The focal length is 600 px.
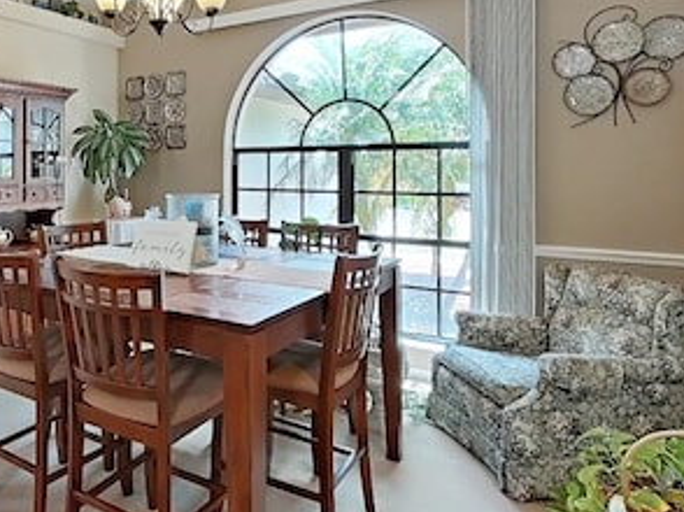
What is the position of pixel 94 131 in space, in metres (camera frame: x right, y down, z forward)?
(-1.94, -0.97, 4.33)

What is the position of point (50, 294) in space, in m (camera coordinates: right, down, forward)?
(-1.07, 0.15, 2.07)

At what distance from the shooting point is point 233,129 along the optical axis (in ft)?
15.1

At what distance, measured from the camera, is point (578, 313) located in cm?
343

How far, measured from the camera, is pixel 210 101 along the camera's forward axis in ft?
15.0

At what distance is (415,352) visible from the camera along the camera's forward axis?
4.37 meters

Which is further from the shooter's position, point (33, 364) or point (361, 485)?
point (361, 485)

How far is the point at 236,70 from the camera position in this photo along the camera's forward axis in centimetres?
448

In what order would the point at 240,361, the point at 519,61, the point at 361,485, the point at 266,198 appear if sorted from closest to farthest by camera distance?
1. the point at 240,361
2. the point at 361,485
3. the point at 519,61
4. the point at 266,198

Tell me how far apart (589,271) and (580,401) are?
3.07ft

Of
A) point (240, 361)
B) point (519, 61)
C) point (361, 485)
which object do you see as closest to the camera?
point (240, 361)

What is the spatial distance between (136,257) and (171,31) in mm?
2999

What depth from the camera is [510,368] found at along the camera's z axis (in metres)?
3.19

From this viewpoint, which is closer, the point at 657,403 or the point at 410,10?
the point at 657,403

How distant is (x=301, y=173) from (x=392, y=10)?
1.33 metres

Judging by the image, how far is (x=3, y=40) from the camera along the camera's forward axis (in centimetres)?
378

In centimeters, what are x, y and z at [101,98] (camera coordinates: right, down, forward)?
(-208, -136, 476)

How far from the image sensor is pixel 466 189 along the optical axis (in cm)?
419

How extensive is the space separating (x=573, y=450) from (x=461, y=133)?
1997 mm

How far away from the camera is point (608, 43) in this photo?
11.9 feet

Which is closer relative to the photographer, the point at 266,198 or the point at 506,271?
the point at 506,271

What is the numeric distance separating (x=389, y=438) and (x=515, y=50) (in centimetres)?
230

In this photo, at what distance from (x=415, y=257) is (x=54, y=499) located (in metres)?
2.73
